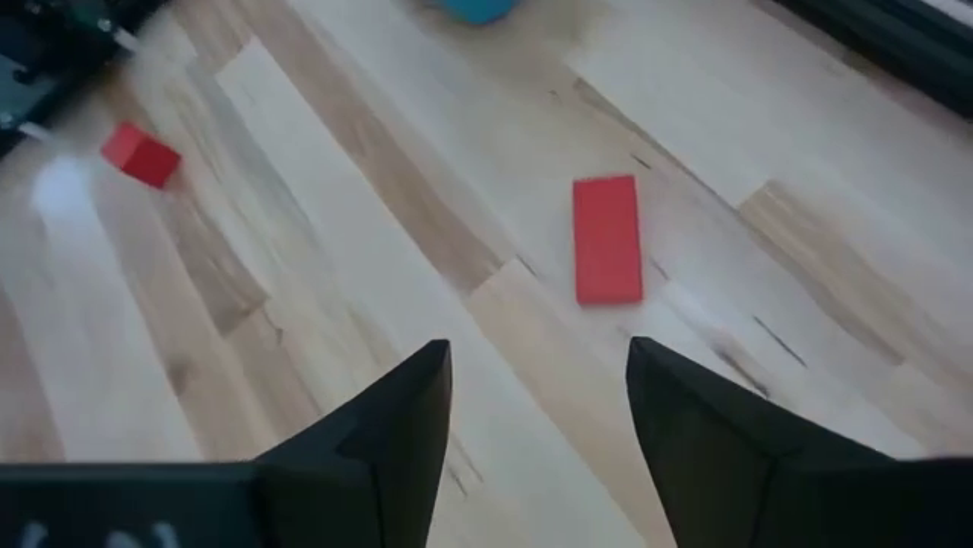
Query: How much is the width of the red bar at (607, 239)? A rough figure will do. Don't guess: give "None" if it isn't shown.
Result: 30mm
